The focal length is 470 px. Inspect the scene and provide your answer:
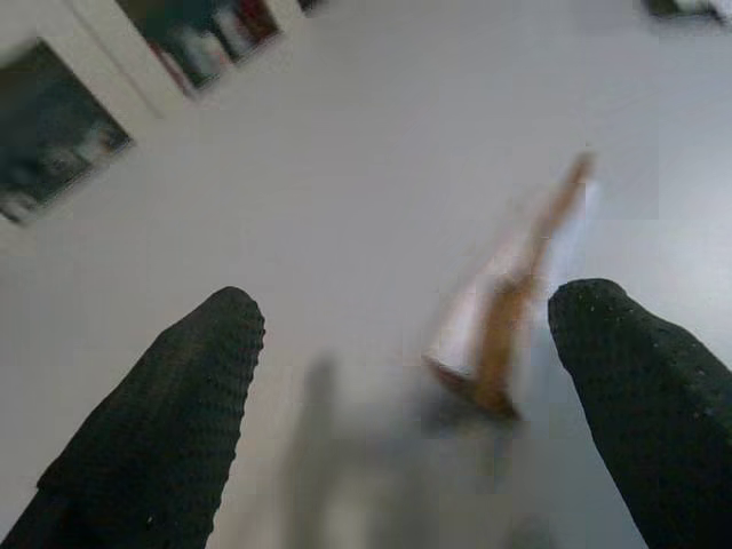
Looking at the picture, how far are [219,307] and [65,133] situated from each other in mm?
931

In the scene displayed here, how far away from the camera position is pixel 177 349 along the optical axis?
7.4 cm

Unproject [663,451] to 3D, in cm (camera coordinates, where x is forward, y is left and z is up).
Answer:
(6.5, -4.2, -2.5)

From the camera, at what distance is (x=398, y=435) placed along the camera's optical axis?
147 millimetres

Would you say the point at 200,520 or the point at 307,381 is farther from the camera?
the point at 307,381

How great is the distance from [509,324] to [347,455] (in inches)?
2.65

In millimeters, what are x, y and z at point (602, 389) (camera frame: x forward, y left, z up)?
(81, -41, -20)

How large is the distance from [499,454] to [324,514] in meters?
0.056

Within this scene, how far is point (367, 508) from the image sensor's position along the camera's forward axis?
0.137 meters

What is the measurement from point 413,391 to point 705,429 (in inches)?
4.04

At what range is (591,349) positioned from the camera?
3.33 inches

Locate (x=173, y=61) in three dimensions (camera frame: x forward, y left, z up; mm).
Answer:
(866, 372, 403)

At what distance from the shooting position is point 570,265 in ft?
0.531

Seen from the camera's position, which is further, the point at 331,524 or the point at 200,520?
the point at 331,524

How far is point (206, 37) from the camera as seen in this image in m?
0.896

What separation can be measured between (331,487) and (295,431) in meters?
0.026

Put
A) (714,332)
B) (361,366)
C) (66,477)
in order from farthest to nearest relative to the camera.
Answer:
1. (361,366)
2. (714,332)
3. (66,477)

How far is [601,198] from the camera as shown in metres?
0.176

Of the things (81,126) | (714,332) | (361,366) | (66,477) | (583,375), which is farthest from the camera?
(81,126)

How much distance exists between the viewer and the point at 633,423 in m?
0.072

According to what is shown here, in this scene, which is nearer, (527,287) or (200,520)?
(200,520)

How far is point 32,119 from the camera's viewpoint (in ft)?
2.581
